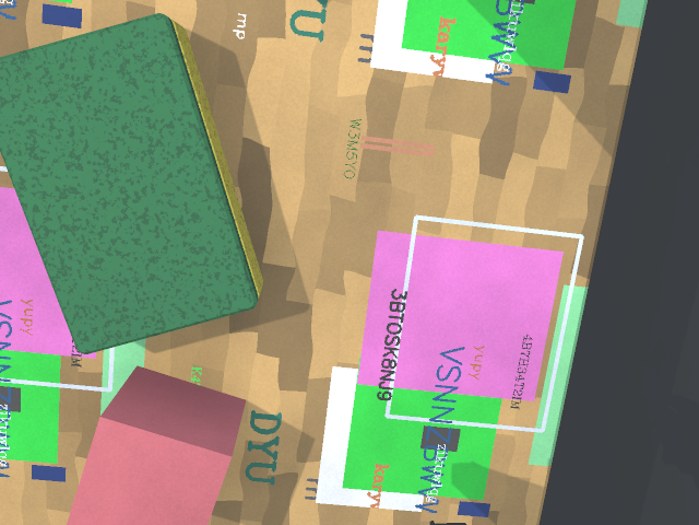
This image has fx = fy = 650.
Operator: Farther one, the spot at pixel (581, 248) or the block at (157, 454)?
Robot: the spot at pixel (581, 248)
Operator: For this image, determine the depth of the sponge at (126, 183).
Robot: 0.195 metres
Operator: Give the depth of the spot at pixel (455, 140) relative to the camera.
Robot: 0.225 metres
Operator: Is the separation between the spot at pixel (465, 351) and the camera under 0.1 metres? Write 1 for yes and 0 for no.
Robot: 0
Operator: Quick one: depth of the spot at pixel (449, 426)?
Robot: 0.248 metres
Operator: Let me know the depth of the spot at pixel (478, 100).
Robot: 0.222 metres
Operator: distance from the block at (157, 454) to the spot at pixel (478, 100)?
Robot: 0.155 metres
